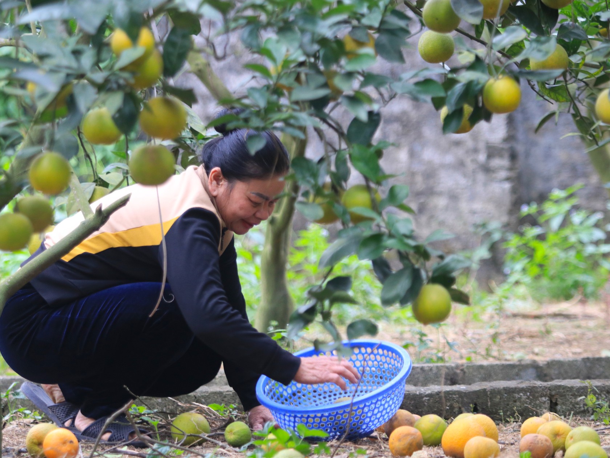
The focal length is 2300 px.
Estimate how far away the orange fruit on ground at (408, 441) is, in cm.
518.0
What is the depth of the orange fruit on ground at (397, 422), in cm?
538.6
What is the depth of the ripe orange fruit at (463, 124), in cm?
491.6
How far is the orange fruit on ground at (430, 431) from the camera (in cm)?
529.9
